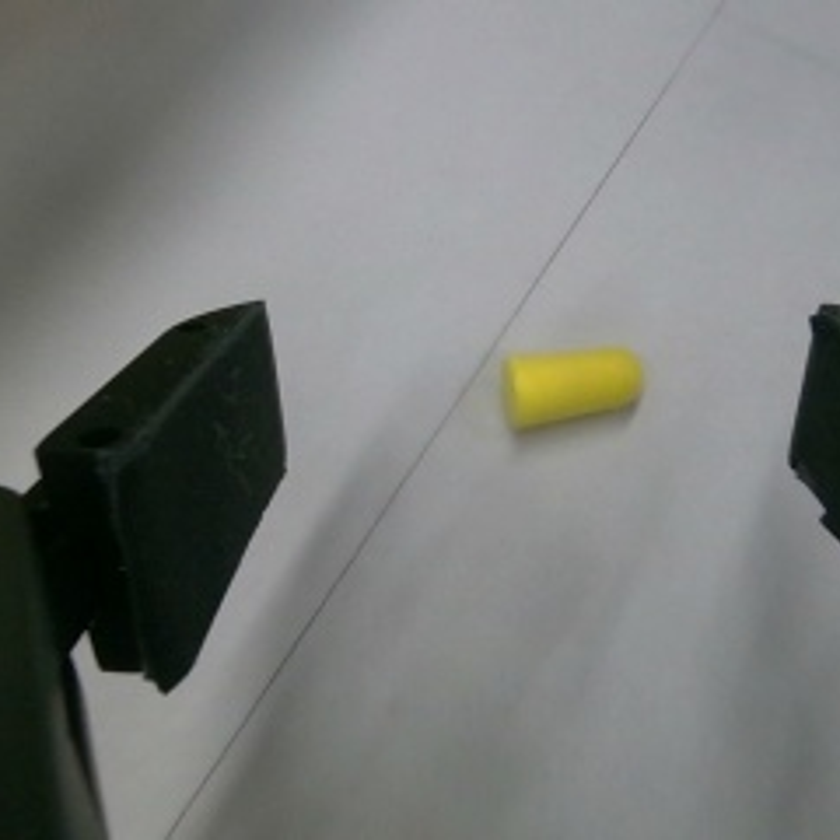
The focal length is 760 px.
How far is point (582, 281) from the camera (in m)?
0.15
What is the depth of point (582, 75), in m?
0.17
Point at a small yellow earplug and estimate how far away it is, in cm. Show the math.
Pixel: (575, 383)
Edges: (501, 395), (641, 386)
Size in pixels = √((641 − 501)² + (395 − 386)²) = 140 px
Real size ≈ 2.5 cm
Depth = focal length × real size / size in pixels = 760 × 2.5 / 140 = 13.6 cm
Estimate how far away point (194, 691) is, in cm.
11.9
